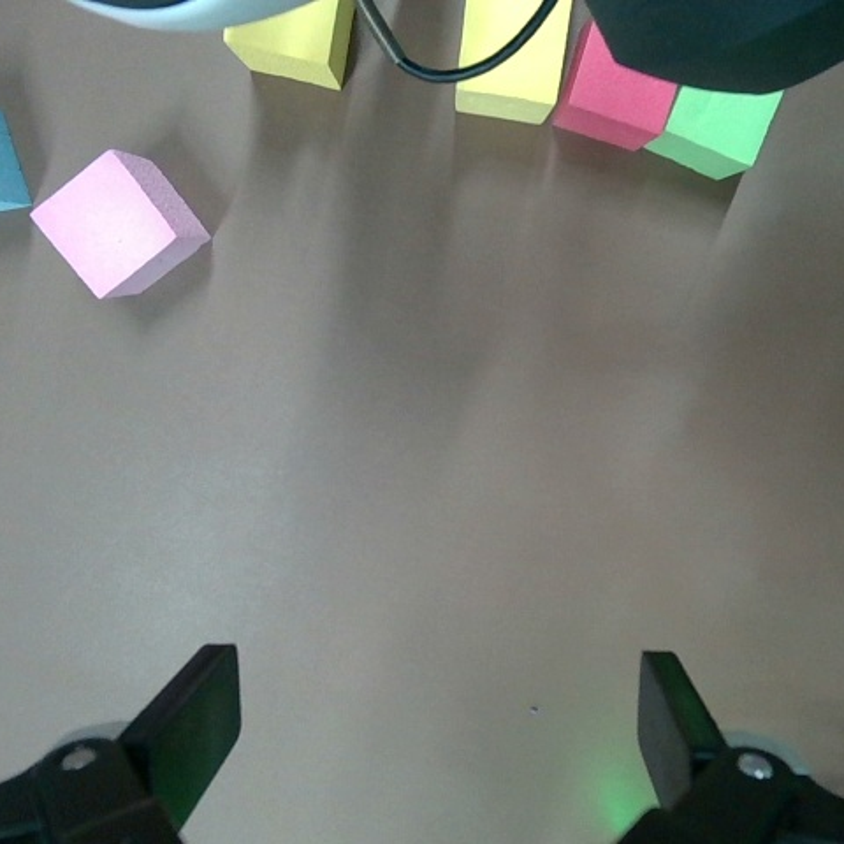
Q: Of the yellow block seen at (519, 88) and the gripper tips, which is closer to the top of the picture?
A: The yellow block seen at (519, 88) is nearer the top of the picture than the gripper tips.
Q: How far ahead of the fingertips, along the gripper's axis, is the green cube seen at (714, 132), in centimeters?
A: Roughly 26.3cm.
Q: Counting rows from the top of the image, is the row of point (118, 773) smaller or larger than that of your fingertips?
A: The row number is larger for point (118, 773).
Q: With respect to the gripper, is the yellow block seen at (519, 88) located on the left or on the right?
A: That's right.
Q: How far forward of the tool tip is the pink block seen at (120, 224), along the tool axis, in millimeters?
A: About 248mm along the axis.
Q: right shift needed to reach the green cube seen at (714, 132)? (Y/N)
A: Y
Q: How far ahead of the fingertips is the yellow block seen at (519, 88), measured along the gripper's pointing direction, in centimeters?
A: Looks like 24.9cm.
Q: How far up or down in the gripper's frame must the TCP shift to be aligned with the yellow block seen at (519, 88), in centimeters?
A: It's 23.8cm up in the gripper's frame.
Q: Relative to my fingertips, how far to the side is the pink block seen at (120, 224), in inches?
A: Roughly 8.0in to the left.
